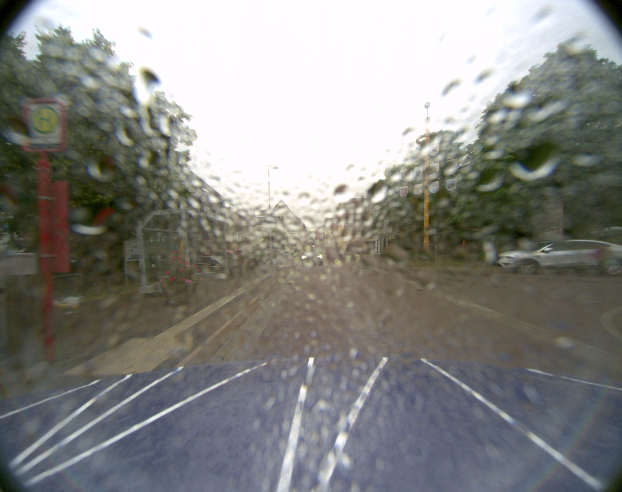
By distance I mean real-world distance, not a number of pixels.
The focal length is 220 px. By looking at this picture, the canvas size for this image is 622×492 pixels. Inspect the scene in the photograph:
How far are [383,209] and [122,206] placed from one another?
19277 millimetres

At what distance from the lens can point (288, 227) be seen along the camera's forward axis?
39758mm

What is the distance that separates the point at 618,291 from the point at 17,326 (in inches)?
526

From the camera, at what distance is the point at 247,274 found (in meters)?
9.74

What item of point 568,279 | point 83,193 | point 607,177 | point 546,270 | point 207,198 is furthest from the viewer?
point 207,198

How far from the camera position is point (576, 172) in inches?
533

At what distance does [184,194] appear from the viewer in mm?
10248

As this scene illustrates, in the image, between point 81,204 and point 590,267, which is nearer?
point 81,204

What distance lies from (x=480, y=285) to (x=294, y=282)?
7467 millimetres

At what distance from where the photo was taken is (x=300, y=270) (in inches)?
586

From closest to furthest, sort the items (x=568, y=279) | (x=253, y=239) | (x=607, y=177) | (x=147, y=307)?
(x=147, y=307) < (x=568, y=279) < (x=607, y=177) < (x=253, y=239)

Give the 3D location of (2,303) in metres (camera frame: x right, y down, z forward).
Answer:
(-2.96, 0.52, 2.09)

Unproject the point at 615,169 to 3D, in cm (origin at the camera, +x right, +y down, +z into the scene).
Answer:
(1826, -477, 1315)

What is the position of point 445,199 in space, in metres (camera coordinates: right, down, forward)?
(16.74, -6.12, 27.33)

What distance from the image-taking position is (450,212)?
27941mm

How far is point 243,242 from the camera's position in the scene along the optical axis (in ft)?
157

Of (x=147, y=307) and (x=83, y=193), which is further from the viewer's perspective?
(x=83, y=193)

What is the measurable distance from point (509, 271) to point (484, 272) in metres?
1.40

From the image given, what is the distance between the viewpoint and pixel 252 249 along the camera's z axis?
3984cm

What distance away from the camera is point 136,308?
5777 mm

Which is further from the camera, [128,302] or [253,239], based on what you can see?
[253,239]

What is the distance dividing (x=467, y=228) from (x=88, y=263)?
2589cm

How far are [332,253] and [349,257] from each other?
2.11 meters
